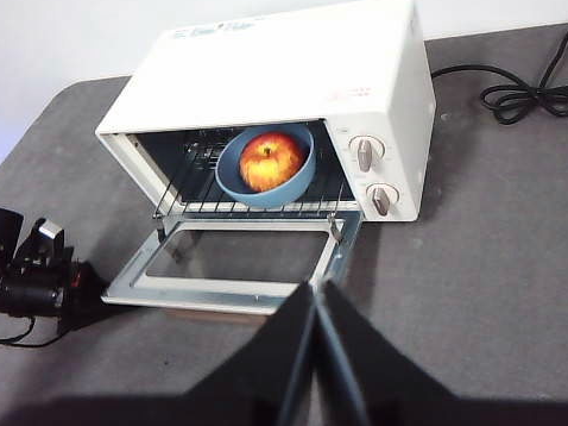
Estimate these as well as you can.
the blue bowl at (231,182) depth estimate ... 621 mm
the apple at (273,156) breadth ... 77 mm
depth reading for the apple at (273,156) ... 587 mm
